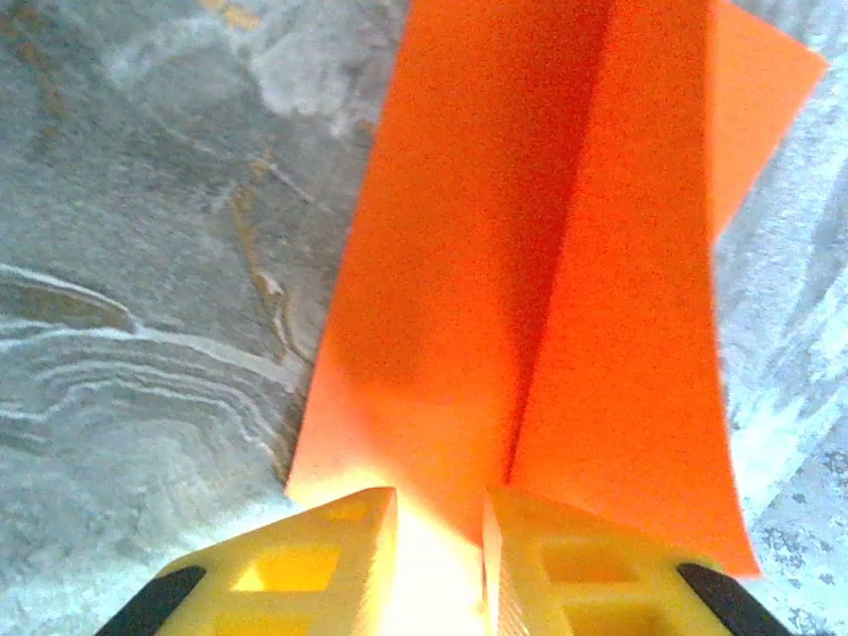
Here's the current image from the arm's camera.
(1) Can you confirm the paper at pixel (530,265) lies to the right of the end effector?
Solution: yes
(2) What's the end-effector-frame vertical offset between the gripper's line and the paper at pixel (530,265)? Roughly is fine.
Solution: Roughly 4cm up.
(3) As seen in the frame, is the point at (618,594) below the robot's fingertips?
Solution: Yes.
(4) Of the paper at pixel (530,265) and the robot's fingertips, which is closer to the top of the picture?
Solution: The paper at pixel (530,265) is nearer the top of the picture than the robot's fingertips.
